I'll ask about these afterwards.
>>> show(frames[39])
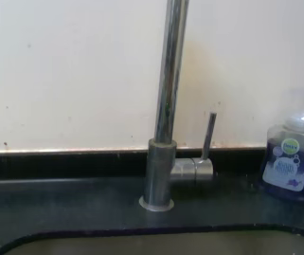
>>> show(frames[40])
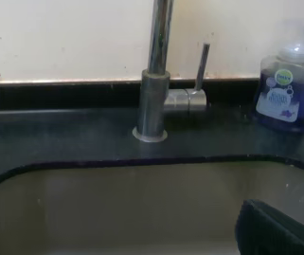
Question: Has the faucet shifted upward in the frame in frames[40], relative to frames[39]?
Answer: Yes

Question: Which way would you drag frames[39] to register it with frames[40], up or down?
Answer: Up

